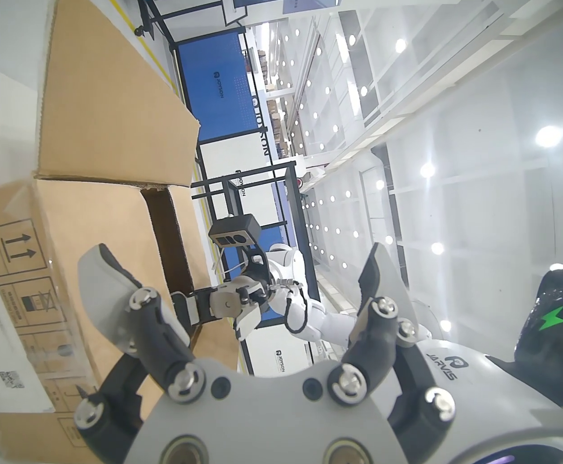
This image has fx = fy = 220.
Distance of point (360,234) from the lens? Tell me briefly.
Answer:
The estimated depth of point (360,234) from the camera is 19.0 feet.
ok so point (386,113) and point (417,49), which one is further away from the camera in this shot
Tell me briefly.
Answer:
Comparing point (386,113) with point (417,49), the object at greater depth is point (386,113).
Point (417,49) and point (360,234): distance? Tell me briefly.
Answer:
The straight-line distance between point (417,49) and point (360,234) is 12.7 feet.
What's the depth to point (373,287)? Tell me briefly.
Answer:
Looking through the camera, point (373,287) is about 0.3 feet away.
